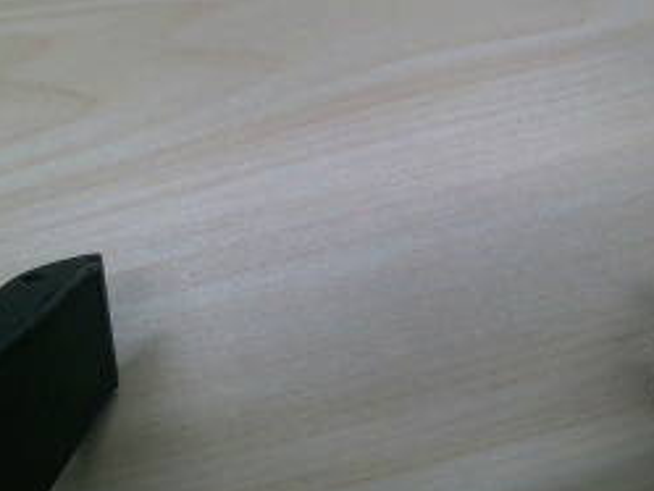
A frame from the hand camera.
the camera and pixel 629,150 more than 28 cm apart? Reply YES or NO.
NO
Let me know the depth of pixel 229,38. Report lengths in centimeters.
13.5
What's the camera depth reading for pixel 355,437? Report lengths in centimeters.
9.5
